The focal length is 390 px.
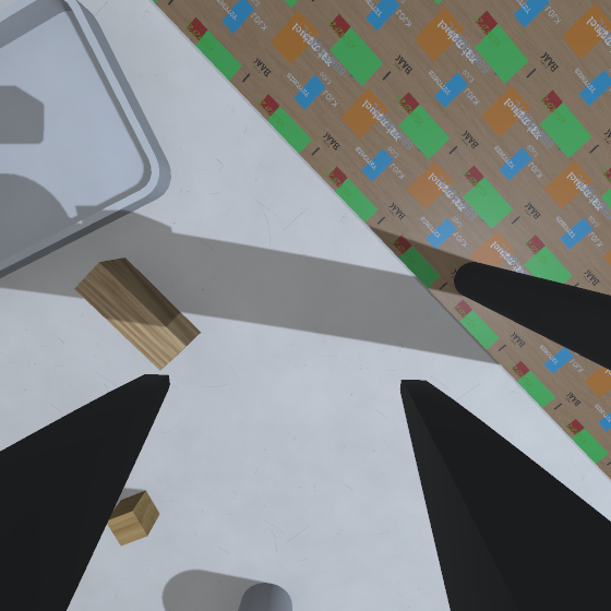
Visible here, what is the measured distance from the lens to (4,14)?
263 mm

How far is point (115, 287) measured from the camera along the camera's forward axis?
0.283 m

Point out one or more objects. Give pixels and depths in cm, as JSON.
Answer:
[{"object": "tray", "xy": [67, 132], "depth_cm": 29.5}, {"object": "block", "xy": [138, 310], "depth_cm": 28.6}]

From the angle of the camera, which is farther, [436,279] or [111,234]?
[436,279]

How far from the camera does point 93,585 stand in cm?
38.5

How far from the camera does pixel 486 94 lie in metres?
0.894

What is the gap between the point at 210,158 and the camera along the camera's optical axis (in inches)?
11.74

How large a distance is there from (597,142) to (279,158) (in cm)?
96.2

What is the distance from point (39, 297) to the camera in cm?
32.6

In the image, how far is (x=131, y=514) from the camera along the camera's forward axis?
335 mm

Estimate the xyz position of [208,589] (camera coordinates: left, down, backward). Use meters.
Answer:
(0.094, 0.277, -0.381)

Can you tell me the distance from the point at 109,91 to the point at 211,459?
1.014 ft

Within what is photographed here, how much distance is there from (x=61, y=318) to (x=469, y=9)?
1.020 m

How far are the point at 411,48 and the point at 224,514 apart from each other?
0.982m

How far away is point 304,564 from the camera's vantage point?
0.370 m

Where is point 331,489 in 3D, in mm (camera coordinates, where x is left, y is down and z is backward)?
(-23, 166, -353)

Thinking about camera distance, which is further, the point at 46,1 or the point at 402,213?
the point at 402,213

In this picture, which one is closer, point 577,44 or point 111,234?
point 111,234
